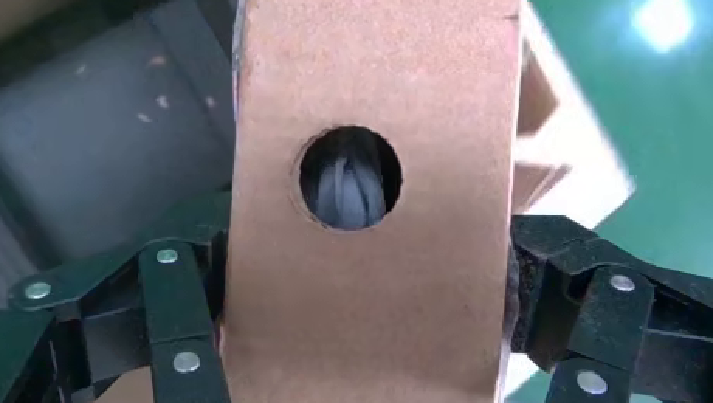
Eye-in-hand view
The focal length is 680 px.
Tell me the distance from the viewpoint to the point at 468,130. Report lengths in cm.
11.5 centimeters
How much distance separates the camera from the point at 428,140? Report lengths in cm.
11.5 centimeters
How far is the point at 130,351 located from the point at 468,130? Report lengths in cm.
6.7 centimeters
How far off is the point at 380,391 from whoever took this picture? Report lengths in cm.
11.7 centimeters
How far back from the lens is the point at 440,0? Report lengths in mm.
113 millimeters
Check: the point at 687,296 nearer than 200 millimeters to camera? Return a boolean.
true
